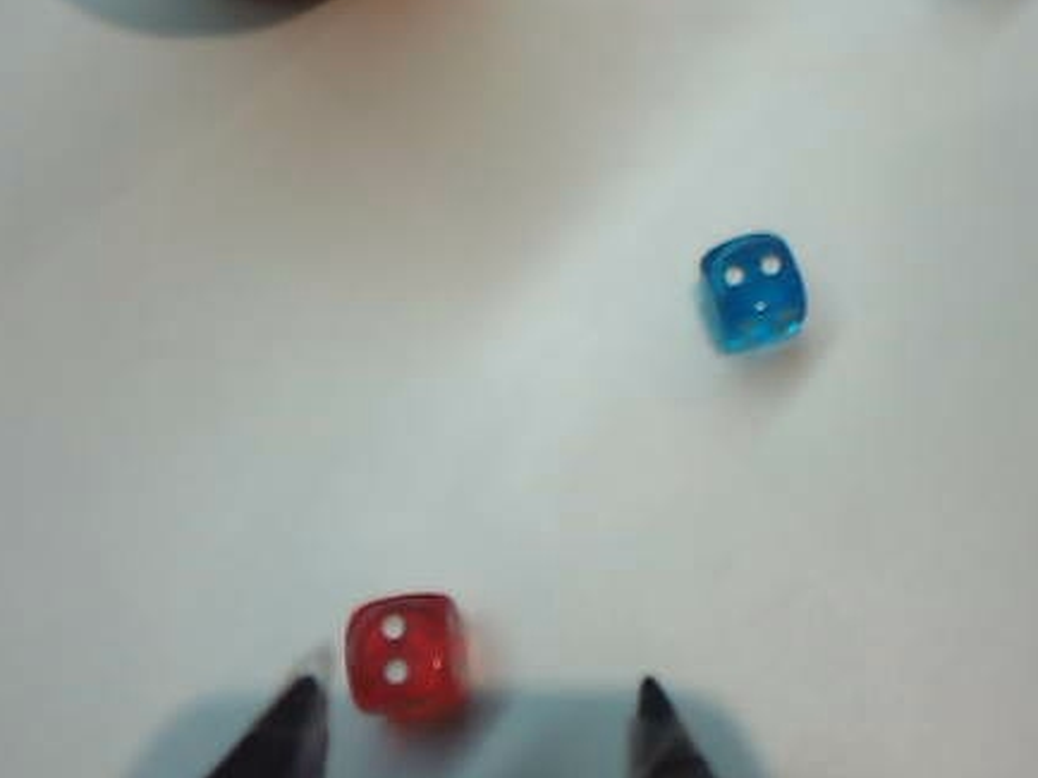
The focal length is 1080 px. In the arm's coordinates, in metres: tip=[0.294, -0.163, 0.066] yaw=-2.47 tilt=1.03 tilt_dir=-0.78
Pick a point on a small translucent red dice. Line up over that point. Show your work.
Small translucent red dice: pixel (403, 640)
Spot straight below the gripper: (554, 765)
Error right in the image ≈ -0.014 m
Error up in the image ≈ 0.011 m
Image right, in the arm's axes = (cos(yaw), sin(yaw)) = (cos(-2.47), sin(-2.47)) = (-0.783, -0.622)
Image up, in the arm's axes = (-sin(yaw), cos(yaw)) = (0.622, -0.783)
Move = error right × image right + error up × image up = -0.014 × (-0.783, -0.622) + 0.011 × (0.622, -0.783) = (0.018, 0.000) m
Goal = tip + move = (0.294, -0.163) + (0.018, 0.000) = (0.312, -0.163) m
Length of the move = √(0.018² + 0.000²) = 0.018 m
Lined up before the move (within 0.02 m)? 0.018 < 0.02, so yes
